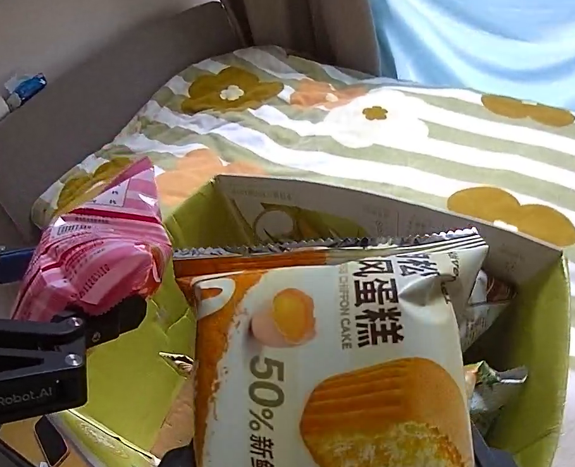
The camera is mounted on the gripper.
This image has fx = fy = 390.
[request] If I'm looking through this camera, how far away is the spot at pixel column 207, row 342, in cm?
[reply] 9.3cm
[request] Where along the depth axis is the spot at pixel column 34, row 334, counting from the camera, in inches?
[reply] 4.3in
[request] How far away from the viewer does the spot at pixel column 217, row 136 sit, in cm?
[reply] 97.3cm
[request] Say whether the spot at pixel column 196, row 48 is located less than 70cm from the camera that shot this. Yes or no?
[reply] no
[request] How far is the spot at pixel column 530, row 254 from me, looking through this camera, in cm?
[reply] 20.9cm
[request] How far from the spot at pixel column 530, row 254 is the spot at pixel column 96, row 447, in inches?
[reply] 11.6in
